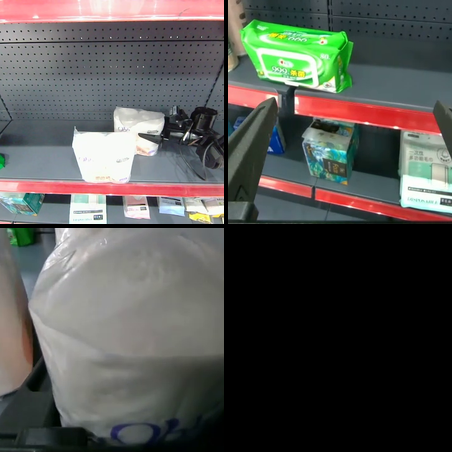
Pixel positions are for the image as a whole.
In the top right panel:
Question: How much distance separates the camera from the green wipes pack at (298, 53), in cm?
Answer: 35.1 centimeters.

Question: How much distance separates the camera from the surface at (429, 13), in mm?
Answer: 535 millimeters.

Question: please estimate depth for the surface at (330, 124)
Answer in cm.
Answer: 62.9 centimeters.

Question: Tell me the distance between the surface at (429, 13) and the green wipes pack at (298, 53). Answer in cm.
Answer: 38.5 centimeters.

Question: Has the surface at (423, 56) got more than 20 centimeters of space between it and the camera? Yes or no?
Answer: Yes.

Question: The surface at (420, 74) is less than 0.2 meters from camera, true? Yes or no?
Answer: No.

